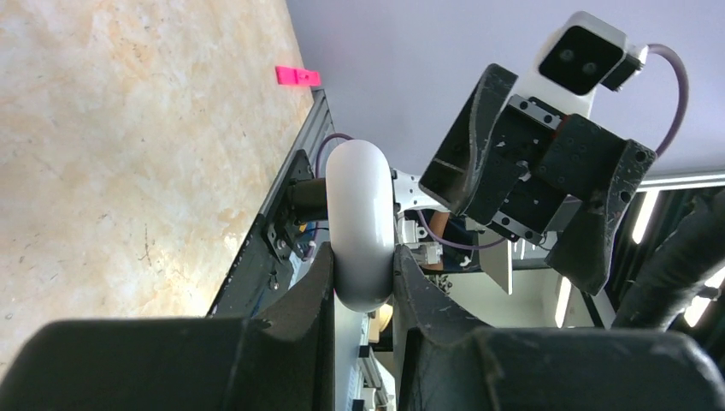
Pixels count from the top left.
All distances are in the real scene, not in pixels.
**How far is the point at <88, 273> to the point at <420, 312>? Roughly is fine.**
It's about 238 millimeters.

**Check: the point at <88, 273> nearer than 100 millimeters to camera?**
No.

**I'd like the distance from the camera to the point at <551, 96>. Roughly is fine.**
The depth is 273 millimeters.

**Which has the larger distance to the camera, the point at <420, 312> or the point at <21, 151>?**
The point at <21, 151>, it's more distant.

